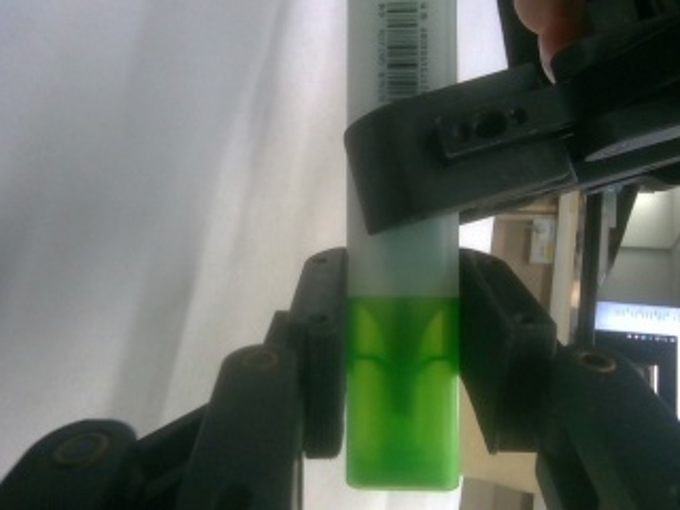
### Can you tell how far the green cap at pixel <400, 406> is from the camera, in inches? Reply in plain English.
The z-distance from the camera to the green cap at pixel <400, 406> is 3.1in.

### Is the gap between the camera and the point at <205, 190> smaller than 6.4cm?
No.

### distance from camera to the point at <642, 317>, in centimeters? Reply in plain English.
The estimated depth of the point at <642, 317> from the camera is 326.3cm.

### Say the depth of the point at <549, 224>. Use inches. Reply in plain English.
The depth of the point at <549, 224> is 58.7in.

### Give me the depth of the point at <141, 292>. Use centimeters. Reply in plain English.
The distance from the camera to the point at <141, 292> is 10.7cm.

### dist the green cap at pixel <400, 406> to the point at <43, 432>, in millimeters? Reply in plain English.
Between the green cap at pixel <400, 406> and the point at <43, 432>, the distance is 68mm.

